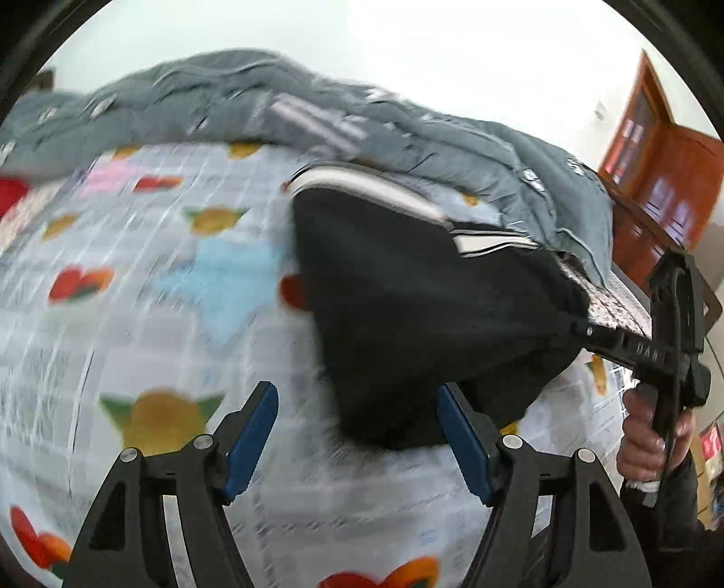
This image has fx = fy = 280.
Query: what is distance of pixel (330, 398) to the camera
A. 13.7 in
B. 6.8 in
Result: B. 6.8 in
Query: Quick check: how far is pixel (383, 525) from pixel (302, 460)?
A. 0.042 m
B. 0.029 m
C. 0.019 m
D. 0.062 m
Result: D. 0.062 m
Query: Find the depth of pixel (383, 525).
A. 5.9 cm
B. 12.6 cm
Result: B. 12.6 cm
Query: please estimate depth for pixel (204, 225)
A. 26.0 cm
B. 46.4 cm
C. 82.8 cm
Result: A. 26.0 cm
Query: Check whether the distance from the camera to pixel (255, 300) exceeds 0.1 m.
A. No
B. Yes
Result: B. Yes
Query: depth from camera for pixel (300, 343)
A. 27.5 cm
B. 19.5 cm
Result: B. 19.5 cm
